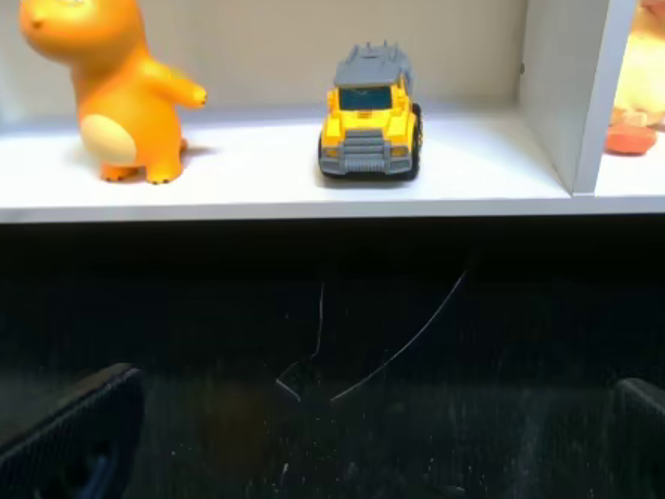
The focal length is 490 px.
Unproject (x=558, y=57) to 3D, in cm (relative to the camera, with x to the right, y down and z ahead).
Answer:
(14.5, -12.4, 30.6)

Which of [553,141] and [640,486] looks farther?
[553,141]

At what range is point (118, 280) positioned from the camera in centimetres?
41.3

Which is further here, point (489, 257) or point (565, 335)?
point (489, 257)

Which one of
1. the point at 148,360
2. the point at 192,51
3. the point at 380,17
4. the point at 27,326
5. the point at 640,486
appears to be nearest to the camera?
the point at 640,486

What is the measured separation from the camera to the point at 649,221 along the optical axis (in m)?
0.411

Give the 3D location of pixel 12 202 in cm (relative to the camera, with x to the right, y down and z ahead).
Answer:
(-22.4, -3.3, 34.6)

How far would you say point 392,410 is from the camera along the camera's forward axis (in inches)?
10.84

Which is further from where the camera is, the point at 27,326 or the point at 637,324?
the point at 27,326

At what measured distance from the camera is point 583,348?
0.299 m

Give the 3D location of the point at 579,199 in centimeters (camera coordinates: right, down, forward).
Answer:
(14.6, -2.9, 28.0)

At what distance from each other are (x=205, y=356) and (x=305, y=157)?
0.158 m

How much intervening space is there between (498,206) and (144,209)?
22.8 centimetres

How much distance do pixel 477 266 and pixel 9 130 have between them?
0.468 meters

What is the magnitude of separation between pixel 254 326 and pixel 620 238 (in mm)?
306

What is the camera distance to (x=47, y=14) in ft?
0.877

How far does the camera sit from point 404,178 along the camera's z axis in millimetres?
313

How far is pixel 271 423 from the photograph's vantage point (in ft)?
0.909

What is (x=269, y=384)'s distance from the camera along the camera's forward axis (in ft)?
0.988

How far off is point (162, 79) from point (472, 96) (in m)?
0.273

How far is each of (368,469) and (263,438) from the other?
0.061m

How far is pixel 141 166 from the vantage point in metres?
0.359

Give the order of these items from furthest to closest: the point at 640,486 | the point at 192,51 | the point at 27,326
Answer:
the point at 192,51, the point at 27,326, the point at 640,486
